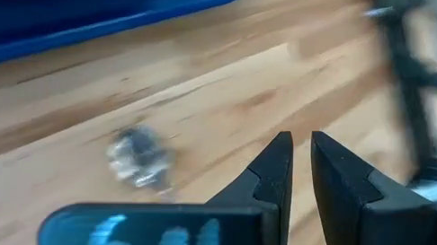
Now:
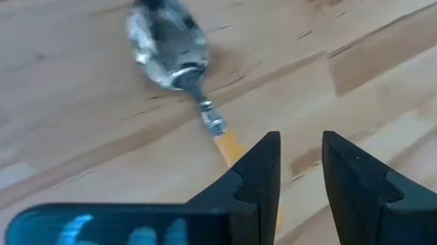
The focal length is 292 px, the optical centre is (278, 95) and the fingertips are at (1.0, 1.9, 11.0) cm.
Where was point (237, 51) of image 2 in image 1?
[189, 150]
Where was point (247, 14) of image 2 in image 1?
[194, 123]
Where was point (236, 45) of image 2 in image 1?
[187, 146]
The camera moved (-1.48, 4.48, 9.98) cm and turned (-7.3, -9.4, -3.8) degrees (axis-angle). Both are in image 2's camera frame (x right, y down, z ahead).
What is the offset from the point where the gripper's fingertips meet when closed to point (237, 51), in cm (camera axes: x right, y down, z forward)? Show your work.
Match in image 1: (189, 150)
Lens distortion: small
Corrected for the turn = (189, 150) rotated by (7.3, 9.4, 3.8) degrees = (238, 107)
Parallax in y = 107 - 51 = 56 px
Pixels from centre = 107 - 95 = 12 px
Depth = (focal length * move down - pixels from centre * move ahead) / parallax = (292 * 4.48 - 12 * 9.98) / 56 = (1308.16 - 119.76) / 56 = 1188.4 / 56 = 21.2 cm
Right of the camera = (x - centre x) * depth / focal length = (237 - 278) * 21.2 / 292 = -3.0 cm
Down from the camera = (y - centre y) * depth / focal length = (51 - 95) * 21.2 / 292 = -3.2 cm
From the fingertips = (right, down, depth) - fingertips = (-3.0, -3.2, 21.2) - (1.0, 1.9, 11.0) = (-4.0, -5.1, 10.2) cm
Would the fingertips close on that exact spot? no
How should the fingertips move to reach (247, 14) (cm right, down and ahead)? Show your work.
Match in image 1: (194, 123)
Lens distortion: small
Corrected for the turn = (194, 123) rotated by (7.3, 9.4, 3.8) degrees = (244, 81)
Parallax in y = 81 - 14 = 67 px
Pixels from centre = 81 - 95 = -14 px
Depth = (focal length * move down - pixels from centre * move ahead) / parallax = (292 * 4.48 - (-14) * 9.98) / 67 = (1308.16 - (-139.72)) / 67 = 1447.88 / 67 = 21.6 cm
Right of the camera = (x - centre x) * depth / focal length = (247 - 278) * 21.6 / 292 = -2.3 cm
Down from the camera = (y - centre y) * depth / focal length = (14 - 95) * 21.6 / 292 = -6.0 cm
From the fingertips = (right, down, depth) - fingertips = (-2.3, -6.0, 21.6) - (1.0, 1.9, 11.0) = (-3.3, -7.9, 10.6) cm
Would the fingertips close on that exact spot? no
